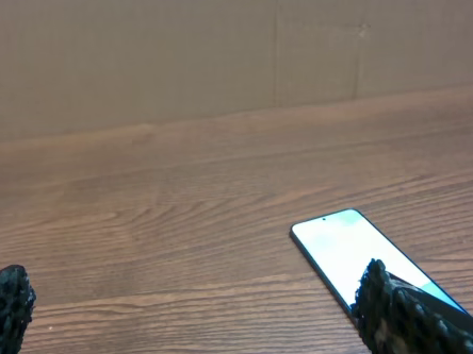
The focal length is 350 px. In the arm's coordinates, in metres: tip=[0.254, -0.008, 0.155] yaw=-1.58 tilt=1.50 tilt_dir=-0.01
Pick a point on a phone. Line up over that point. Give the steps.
Phone: at (339, 240)
Where the gripper would land: below the image
Error right in the image ~ 0.115 m
Error up in the image ~ 0.174 m
Image right, in the arm's axes = (cos(yaw), sin(yaw)) = (cos(-1.58), sin(-1.58)) = (-0.009, -1.000)
Image up, in the arm's axes = (-sin(yaw), cos(yaw)) = (1.000, -0.009)
Move = error right * image right + error up * image up = 0.115 * (-0.009, -1.000) + 0.174 * (1.000, -0.009) = (0.173, -0.117) m
Target = tip + move = (0.254, -0.008) + (0.173, -0.117) = (0.427, -0.125) m
Length of the move = sqrt(0.173**2 + (-0.117)**2) = 0.209 m
Lined up before the move (within 0.02 m)? 0.209 >= 0.02, so no
